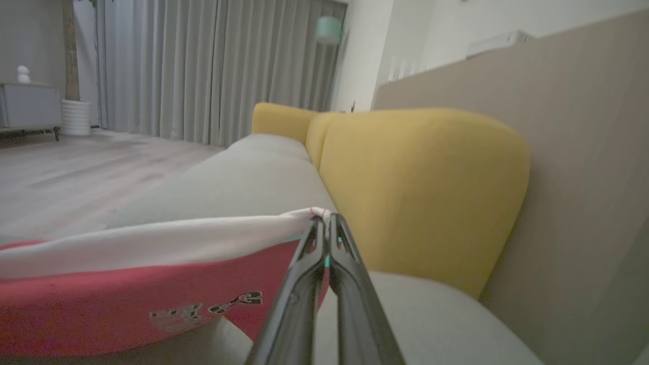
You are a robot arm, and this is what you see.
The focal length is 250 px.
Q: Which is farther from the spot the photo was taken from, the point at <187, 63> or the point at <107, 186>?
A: point at <187, 63>
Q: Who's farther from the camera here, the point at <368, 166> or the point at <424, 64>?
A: point at <424, 64>
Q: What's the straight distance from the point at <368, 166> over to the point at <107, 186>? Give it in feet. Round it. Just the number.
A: 5
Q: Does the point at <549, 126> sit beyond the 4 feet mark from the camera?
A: no
